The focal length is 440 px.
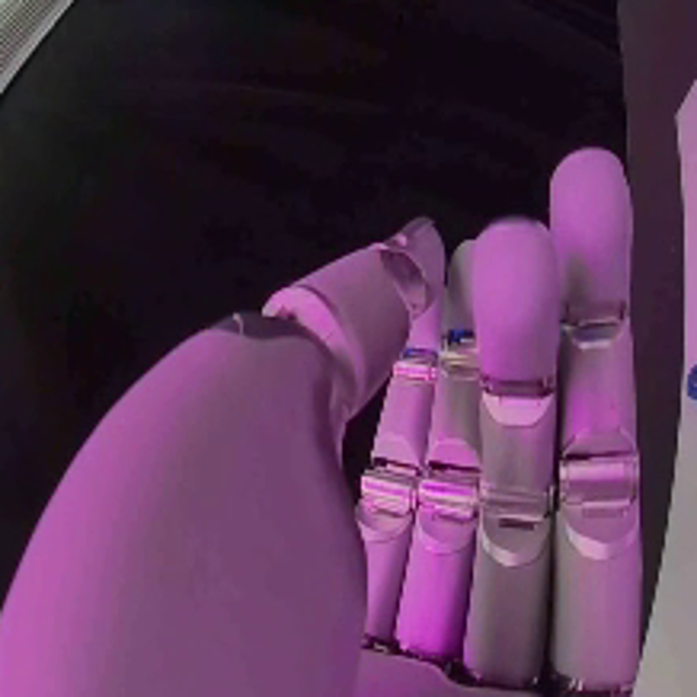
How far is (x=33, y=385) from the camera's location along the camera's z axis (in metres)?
0.660

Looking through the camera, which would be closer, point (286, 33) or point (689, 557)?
point (689, 557)

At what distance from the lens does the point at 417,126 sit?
0.773 m

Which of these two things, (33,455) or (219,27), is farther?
(219,27)

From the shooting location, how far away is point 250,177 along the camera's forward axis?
0.763m

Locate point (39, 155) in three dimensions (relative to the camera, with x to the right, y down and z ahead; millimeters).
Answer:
(-735, -395, 866)

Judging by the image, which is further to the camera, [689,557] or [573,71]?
[573,71]

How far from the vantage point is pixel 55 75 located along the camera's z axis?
984mm

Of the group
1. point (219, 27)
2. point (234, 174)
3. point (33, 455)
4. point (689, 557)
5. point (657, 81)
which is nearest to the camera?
point (689, 557)

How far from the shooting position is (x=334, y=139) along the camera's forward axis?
77.7 centimetres

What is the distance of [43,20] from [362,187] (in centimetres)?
124.9

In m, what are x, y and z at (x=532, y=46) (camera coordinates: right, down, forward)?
(0.401, -0.525, 0.832)

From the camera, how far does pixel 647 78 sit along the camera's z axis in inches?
14.29

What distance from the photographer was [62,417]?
2.085 ft

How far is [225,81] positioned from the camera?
865 millimetres

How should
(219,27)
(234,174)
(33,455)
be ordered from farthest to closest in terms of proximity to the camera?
1. (219,27)
2. (234,174)
3. (33,455)

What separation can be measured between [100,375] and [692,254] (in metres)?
0.770

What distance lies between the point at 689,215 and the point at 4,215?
1187 millimetres

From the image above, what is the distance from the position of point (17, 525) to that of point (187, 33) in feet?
3.153

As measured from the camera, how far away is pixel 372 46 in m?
0.859

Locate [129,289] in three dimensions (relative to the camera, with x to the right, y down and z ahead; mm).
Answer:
(-380, -88, 706)

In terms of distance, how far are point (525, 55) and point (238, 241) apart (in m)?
0.671

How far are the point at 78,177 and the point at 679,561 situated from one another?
106.6 centimetres
